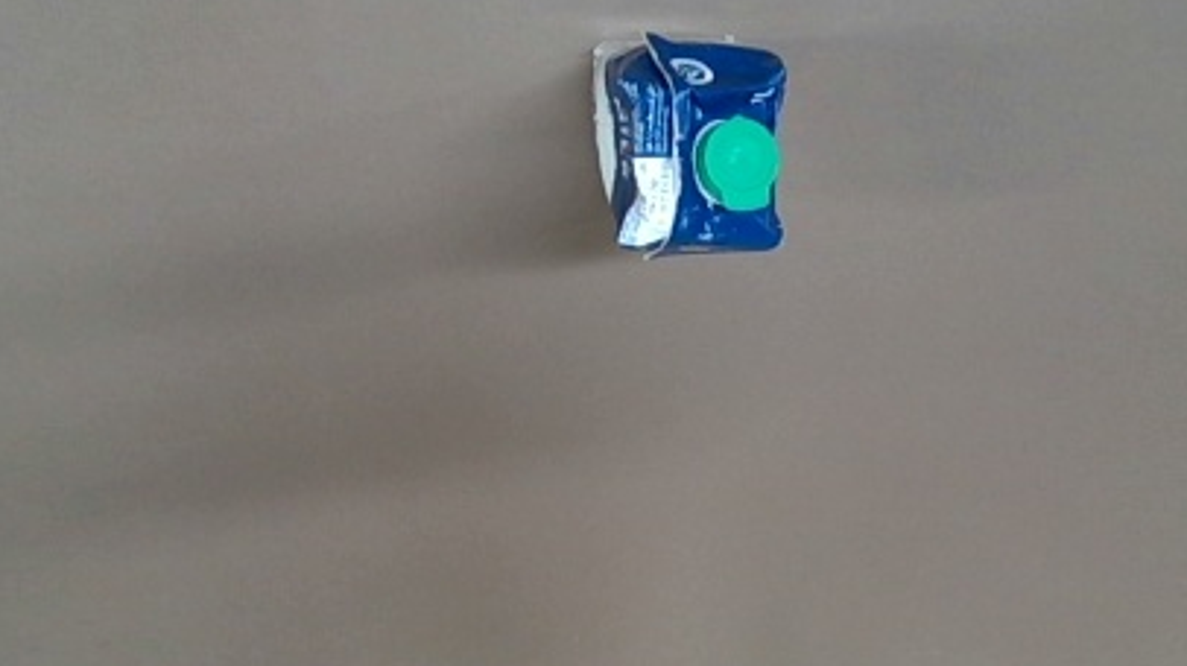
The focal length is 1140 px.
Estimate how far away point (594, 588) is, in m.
0.701
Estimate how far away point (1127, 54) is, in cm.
61.0
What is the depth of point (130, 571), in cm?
69.3
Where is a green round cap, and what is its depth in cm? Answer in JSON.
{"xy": [738, 156], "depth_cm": 42.7}
